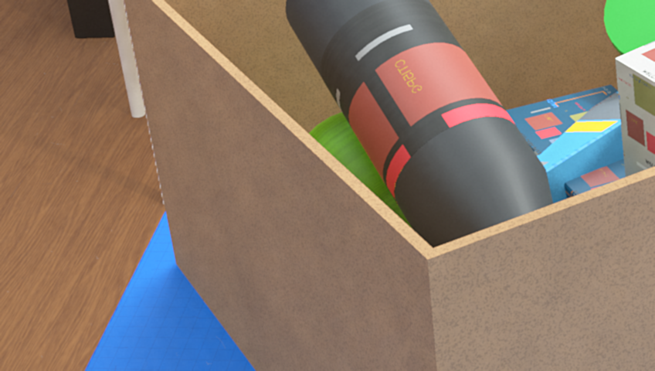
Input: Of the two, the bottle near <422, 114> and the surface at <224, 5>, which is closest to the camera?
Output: bottle near <422, 114>
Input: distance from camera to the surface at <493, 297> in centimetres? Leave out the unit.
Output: 43.8
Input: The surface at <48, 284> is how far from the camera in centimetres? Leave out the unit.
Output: 235.2
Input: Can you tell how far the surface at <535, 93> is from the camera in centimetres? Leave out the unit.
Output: 79.9
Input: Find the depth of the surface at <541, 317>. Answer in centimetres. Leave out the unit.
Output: 45.2
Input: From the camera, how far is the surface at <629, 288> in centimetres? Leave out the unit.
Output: 46.4
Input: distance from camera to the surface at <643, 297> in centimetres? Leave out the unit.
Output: 46.9
